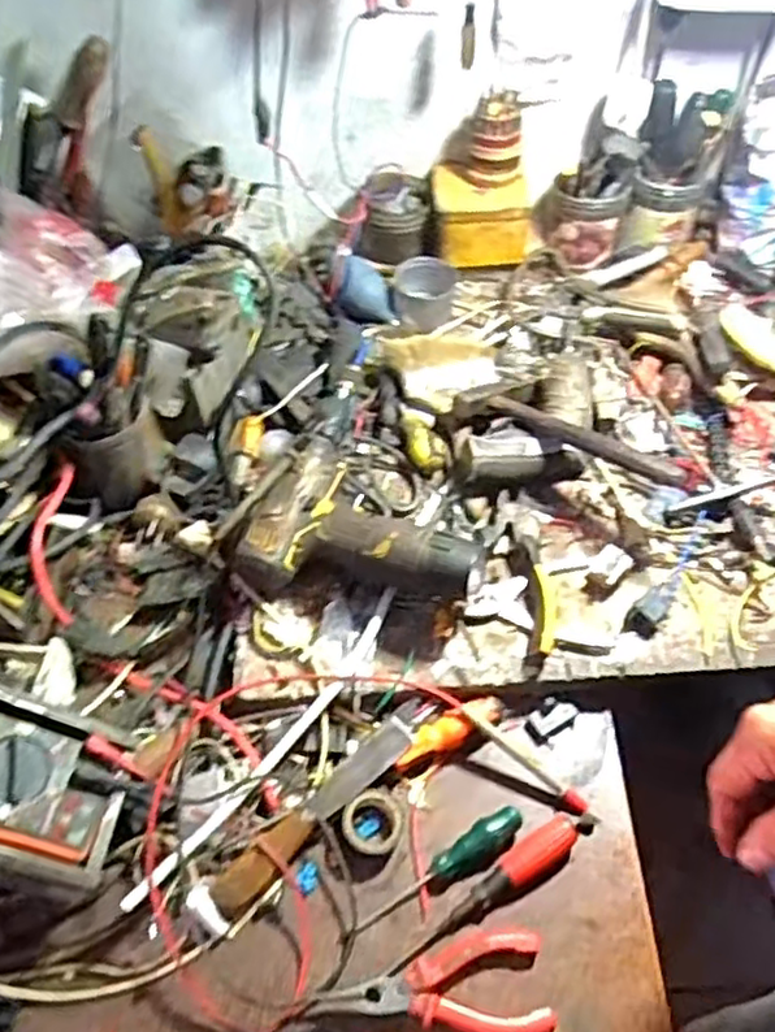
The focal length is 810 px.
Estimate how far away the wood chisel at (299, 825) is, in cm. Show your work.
Edge pixels: (419, 699), (195, 923)
Actual size ≈ 21.8 cm
Apparent size = sqrt((419 - 195)^2 + (923 - 699)^2) = 317 px
Depth = focal length * actual size / apparent size = 810 * 21.8 / 317 = 55.7 cm
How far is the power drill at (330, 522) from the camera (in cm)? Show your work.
Edge pixels: (234, 549), (481, 549)
Actual size ≈ 19.7 cm
Apparent size = 481 - 234 = 247 px
Depth = focal length * actual size / apparent size = 810 * 19.7 / 247 = 64.6 cm
